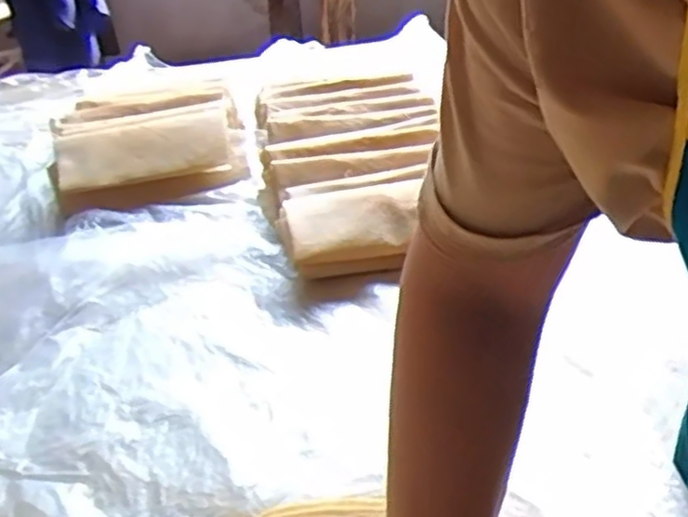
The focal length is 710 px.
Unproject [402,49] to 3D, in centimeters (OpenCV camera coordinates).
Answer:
(12.1, -43.6, 148.7)

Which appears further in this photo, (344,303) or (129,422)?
(344,303)

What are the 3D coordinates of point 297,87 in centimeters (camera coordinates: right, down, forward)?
(-7.7, -28.6, 119.3)

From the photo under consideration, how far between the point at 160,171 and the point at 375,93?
365 mm

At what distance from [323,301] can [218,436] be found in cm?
20.7

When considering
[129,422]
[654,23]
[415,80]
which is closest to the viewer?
[654,23]

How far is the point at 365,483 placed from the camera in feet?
1.900

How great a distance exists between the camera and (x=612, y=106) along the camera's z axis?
10.09 inches

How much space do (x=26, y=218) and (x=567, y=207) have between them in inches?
34.21

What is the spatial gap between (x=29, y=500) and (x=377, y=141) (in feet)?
2.039

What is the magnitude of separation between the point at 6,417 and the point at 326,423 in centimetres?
31.0

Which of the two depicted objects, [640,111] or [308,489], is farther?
[308,489]

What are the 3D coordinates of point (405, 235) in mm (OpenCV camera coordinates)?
(72, -26, 829)

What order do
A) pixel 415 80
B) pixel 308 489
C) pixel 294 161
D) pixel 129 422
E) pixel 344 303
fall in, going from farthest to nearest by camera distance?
pixel 415 80 > pixel 294 161 > pixel 344 303 > pixel 129 422 > pixel 308 489

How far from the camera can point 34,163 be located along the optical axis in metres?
1.135

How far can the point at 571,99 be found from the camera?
25.9 cm

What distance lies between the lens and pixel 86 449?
2.126ft

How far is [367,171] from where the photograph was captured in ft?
3.080

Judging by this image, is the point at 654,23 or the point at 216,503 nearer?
the point at 654,23

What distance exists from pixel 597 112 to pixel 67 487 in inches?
21.39

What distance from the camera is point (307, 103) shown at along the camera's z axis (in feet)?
3.694

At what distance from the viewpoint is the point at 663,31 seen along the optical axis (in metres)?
0.244

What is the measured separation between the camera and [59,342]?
766 millimetres
